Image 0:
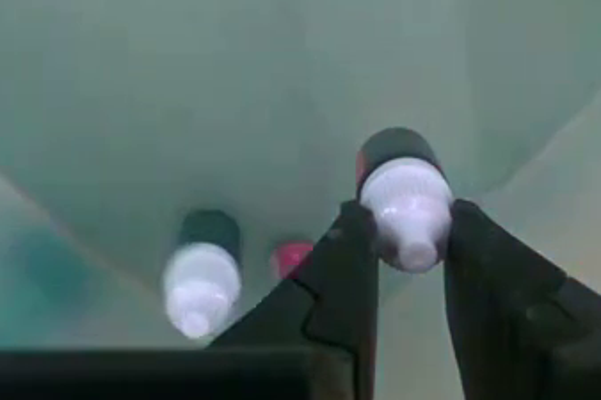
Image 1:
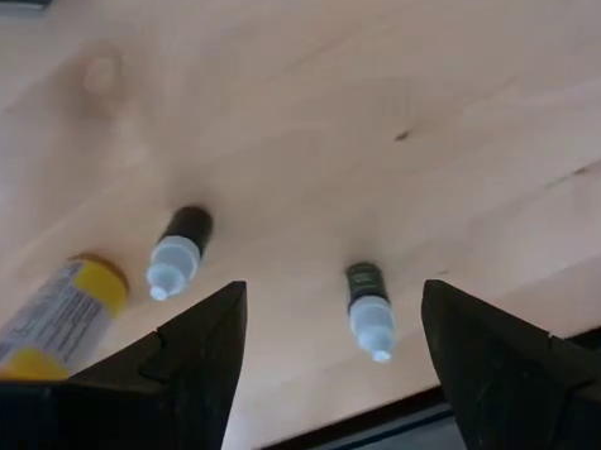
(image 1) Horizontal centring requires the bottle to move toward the right.
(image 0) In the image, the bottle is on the left.
